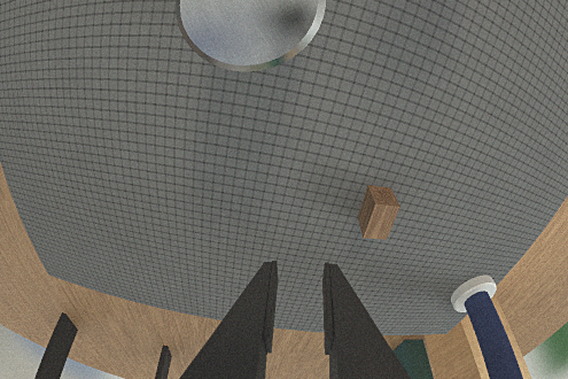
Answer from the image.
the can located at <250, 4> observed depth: 10.3 centimetres
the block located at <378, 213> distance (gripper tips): 19.7 centimetres
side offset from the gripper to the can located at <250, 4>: left by 2.4 centimetres
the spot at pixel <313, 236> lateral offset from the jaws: right by 1.0 centimetres
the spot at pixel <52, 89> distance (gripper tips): 33.5 centimetres
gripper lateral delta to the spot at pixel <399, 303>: right by 16.3 centimetres
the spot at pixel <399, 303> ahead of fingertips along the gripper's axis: 19.3 centimetres
